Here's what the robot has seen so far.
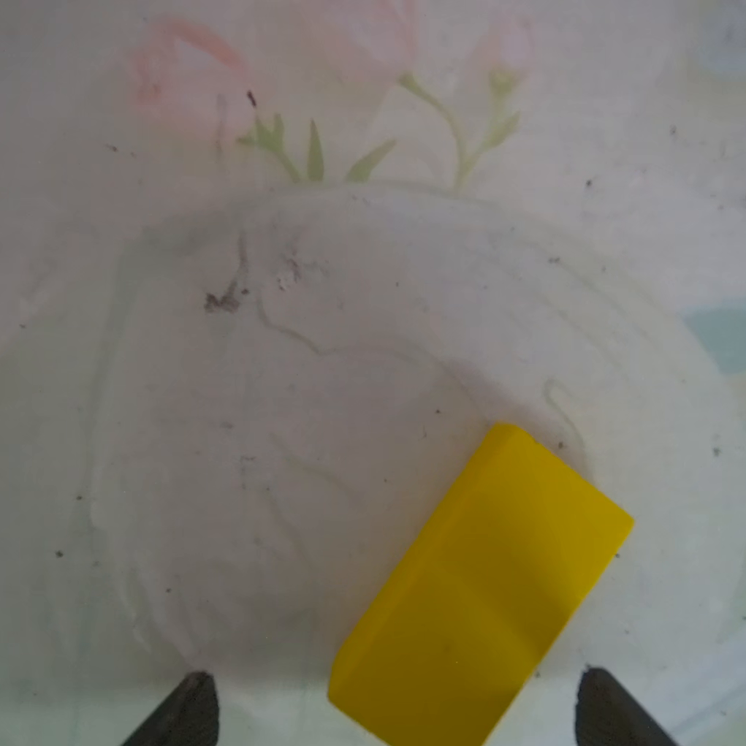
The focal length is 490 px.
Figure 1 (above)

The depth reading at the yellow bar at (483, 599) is 0.09 metres.
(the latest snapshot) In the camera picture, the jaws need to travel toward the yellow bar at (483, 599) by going up.
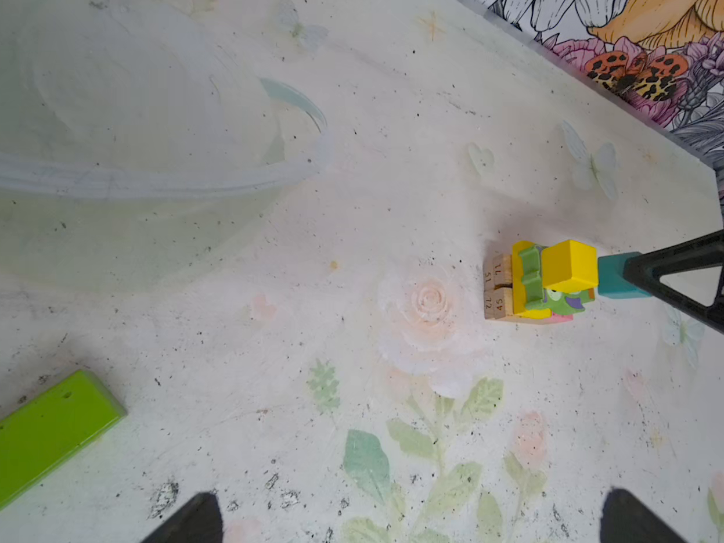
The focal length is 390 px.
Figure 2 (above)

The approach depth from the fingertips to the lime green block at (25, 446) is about 0.07 metres.
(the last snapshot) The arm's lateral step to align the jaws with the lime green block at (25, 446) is 0.17 metres to the left.
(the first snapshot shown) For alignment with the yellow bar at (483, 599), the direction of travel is right.
